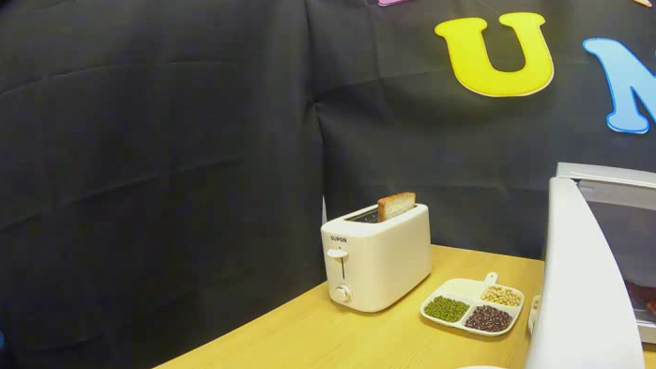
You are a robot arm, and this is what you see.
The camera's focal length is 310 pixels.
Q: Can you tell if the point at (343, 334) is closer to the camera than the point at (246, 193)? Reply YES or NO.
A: YES
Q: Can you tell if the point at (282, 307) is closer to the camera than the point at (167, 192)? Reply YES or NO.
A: YES
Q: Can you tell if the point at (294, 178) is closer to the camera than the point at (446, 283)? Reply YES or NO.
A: NO
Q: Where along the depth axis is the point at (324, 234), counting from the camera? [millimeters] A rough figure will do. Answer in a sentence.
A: In camera coordinates, the point at (324, 234) has a depth of 491 mm.
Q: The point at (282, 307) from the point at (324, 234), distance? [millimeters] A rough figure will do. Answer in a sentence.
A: The 3D distance between the point at (282, 307) and the point at (324, 234) comes to 207 mm.
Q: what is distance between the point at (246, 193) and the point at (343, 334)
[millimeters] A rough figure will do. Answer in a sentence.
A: As the crow flies, the point at (246, 193) to the point at (343, 334) is 537 mm.
